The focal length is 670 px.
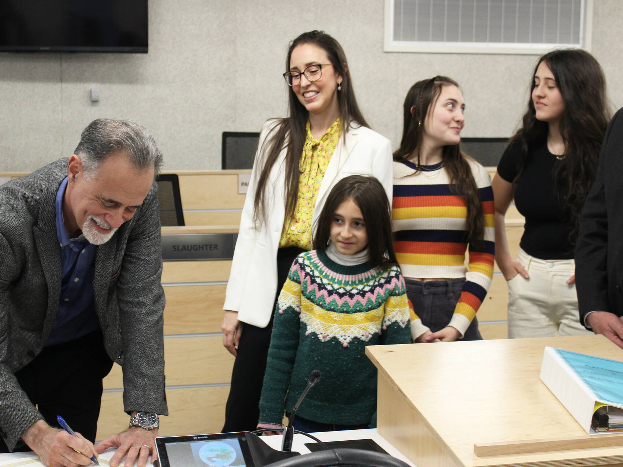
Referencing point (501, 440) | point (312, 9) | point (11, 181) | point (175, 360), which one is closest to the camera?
point (501, 440)

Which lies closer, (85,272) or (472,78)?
(85,272)

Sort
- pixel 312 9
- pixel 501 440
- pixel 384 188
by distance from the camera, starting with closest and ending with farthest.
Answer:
pixel 501 440, pixel 384 188, pixel 312 9

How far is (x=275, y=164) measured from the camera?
1.92m

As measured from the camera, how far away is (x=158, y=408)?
57.9 inches

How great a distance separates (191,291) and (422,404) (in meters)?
1.42

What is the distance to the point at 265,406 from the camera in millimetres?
1683

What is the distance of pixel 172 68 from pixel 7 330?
4.59m

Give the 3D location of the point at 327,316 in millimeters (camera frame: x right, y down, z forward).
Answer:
(40, 203, 1658)

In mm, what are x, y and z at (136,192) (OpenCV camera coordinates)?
(-347, -82, 1334)

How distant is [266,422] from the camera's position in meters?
1.67

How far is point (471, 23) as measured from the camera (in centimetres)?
599

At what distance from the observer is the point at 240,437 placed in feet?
4.20

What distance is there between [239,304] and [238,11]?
4.32 m

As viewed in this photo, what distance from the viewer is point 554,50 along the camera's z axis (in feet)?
6.94

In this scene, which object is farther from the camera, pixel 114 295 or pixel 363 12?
pixel 363 12

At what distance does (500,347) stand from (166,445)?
69cm

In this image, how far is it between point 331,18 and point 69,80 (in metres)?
2.27

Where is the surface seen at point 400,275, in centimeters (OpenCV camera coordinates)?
(22, 11, 170)

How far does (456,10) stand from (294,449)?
5382 millimetres

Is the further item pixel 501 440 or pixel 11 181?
pixel 11 181

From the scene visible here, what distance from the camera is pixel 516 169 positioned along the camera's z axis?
2138 millimetres

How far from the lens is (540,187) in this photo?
2.03 metres
